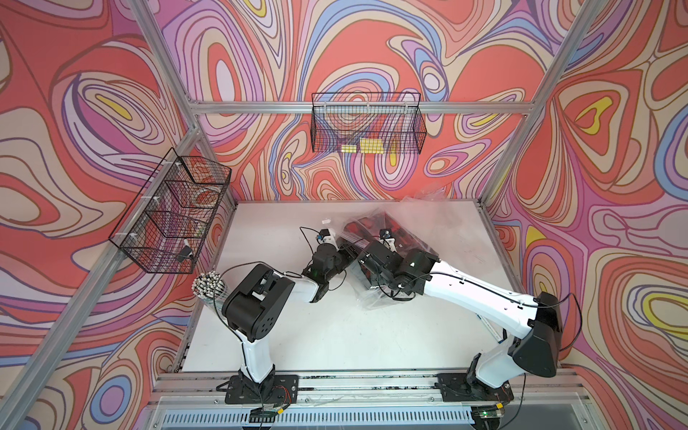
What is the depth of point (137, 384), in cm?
69.7
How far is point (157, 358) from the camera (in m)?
0.774
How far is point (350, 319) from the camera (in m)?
0.888
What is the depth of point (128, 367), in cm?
66.8
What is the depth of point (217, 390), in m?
0.722
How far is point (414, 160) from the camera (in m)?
1.119
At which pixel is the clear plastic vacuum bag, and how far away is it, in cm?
(388, 254), 57.8 cm
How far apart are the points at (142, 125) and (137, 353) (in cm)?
61.8
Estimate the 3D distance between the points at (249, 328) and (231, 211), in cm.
89.5
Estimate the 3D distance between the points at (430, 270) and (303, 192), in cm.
84.4
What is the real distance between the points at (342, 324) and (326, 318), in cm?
5.6
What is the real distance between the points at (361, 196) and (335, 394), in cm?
81.3
